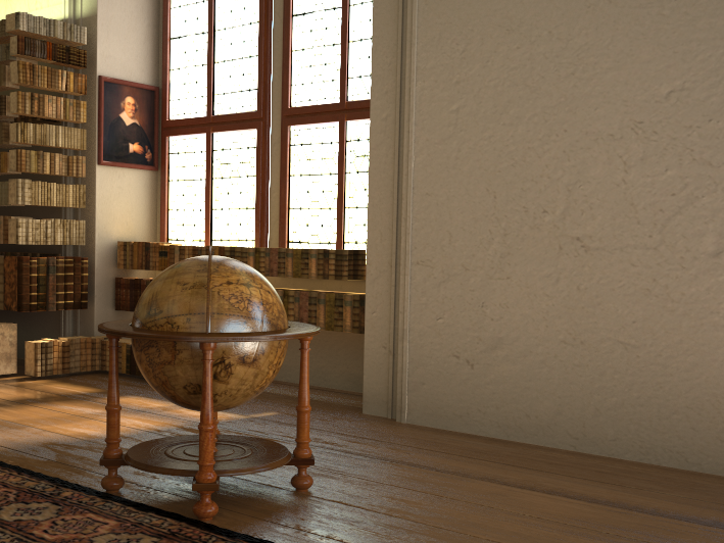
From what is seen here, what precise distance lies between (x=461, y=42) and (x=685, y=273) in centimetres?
252

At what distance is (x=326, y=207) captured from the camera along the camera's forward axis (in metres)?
9.32

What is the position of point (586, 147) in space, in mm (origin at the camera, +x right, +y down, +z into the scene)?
(1616, -891, 6602)

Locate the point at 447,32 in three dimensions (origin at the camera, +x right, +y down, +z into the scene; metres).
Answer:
(0.68, -1.91, 7.30)

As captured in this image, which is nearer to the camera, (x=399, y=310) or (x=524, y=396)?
(x=524, y=396)

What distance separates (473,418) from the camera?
717cm

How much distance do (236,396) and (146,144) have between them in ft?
21.1

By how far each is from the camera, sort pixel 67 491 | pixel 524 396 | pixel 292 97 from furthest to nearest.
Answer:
pixel 292 97, pixel 524 396, pixel 67 491

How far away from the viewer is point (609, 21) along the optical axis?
6502 mm

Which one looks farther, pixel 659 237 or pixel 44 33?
pixel 44 33

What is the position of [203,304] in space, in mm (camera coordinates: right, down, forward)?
(-852, 179, 4848)

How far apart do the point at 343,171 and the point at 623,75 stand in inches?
132

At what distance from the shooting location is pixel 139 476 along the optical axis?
5569 millimetres

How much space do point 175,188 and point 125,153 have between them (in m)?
0.69

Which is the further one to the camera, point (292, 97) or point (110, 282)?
point (110, 282)

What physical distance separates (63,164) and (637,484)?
6948 millimetres

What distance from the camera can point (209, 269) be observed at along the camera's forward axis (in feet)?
16.1

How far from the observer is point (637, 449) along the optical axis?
20.9 feet

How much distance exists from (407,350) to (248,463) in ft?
9.11

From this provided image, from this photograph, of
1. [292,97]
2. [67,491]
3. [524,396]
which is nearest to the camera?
[67,491]

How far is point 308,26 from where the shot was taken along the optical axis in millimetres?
9446

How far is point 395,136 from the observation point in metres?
7.70

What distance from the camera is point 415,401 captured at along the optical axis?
7500 millimetres
